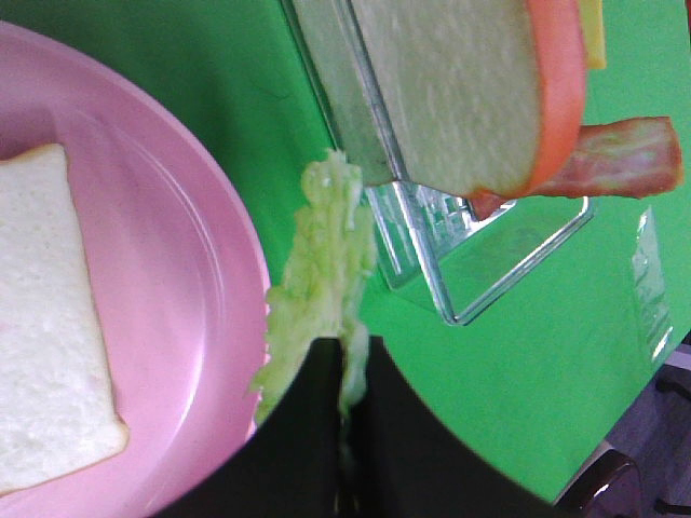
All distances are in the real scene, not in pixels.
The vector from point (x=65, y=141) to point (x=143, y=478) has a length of 13.1 cm.
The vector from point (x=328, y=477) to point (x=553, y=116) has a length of 11.7 cm.
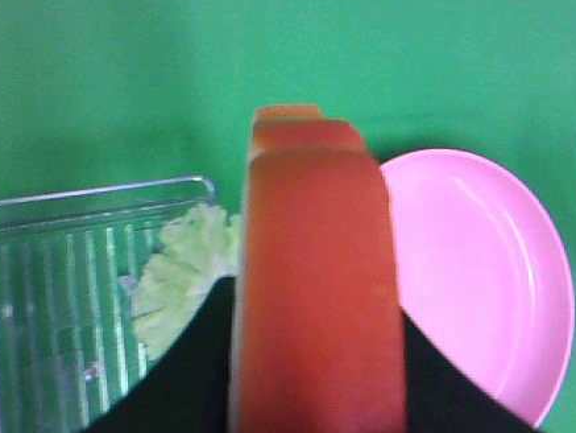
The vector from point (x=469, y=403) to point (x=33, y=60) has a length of 35.1 cm.
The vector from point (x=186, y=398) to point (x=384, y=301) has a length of 2.6 cm.
